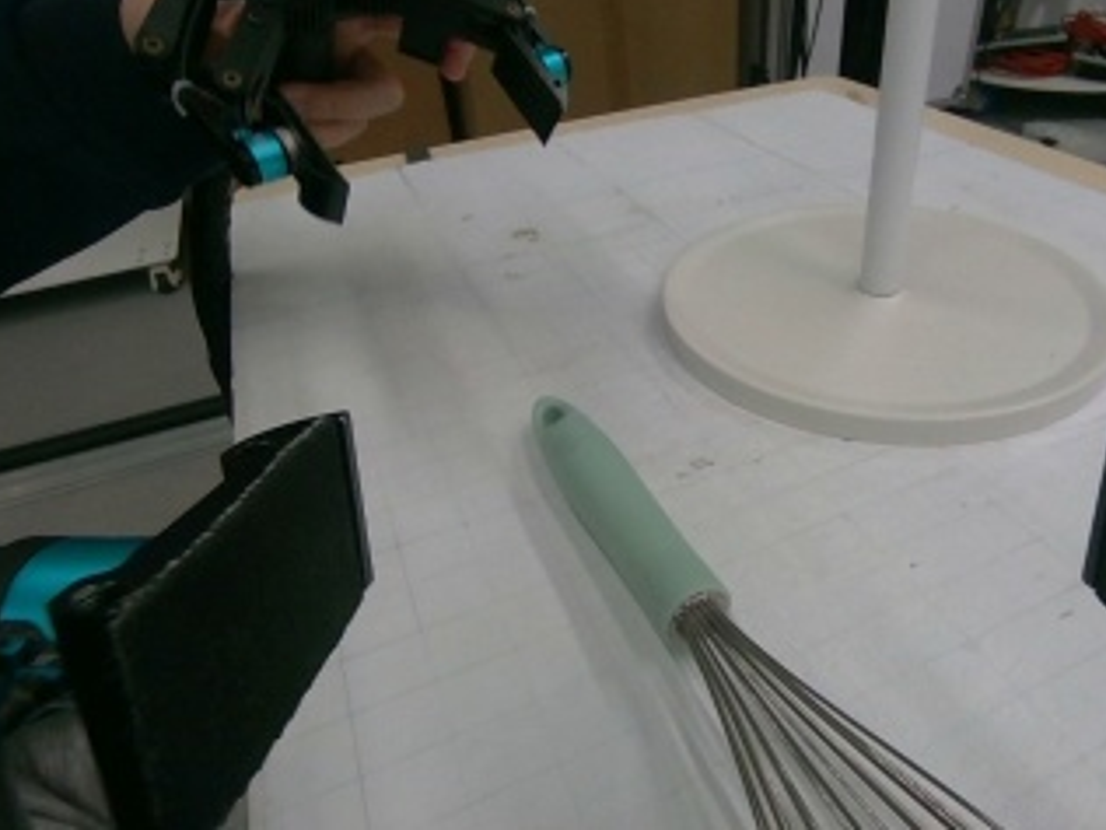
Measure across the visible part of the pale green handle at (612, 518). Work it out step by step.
Actual size: about 2.3 cm
Edge pixels: (590, 535), (649, 491)
Size in the image = sqrt((649 - 590)^2 + (535 - 491)^2) = 74 px
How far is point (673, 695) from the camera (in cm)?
20.8
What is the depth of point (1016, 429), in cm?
28.5
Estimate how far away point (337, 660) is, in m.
0.223
